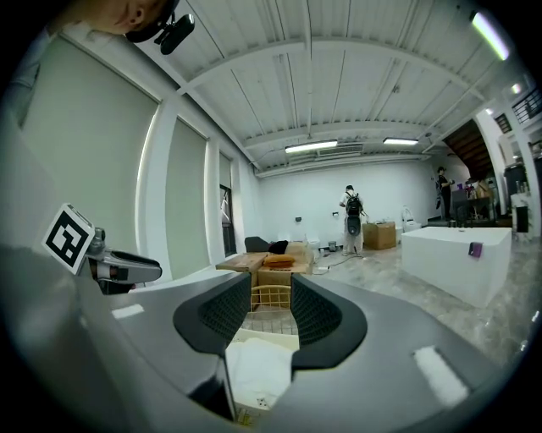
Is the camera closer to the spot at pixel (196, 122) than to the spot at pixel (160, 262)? no
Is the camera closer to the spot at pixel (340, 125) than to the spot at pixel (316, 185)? yes
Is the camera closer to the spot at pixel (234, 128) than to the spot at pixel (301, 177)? yes
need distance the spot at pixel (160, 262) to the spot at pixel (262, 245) 1.39 meters
